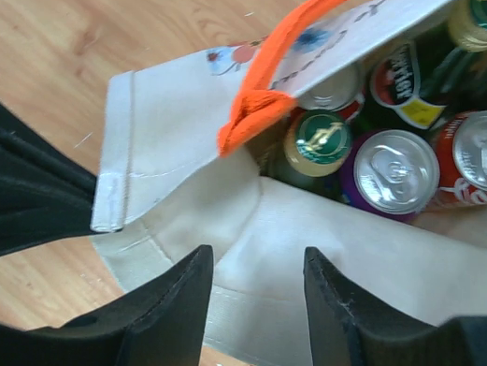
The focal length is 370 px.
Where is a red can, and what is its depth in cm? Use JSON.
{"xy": [486, 149], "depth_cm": 23.2}
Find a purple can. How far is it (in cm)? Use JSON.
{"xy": [389, 173], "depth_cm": 23.3}
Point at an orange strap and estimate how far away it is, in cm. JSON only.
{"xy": [258, 107], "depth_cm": 13.7}
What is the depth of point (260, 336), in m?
0.164
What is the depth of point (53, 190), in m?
0.147
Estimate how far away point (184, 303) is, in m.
0.102
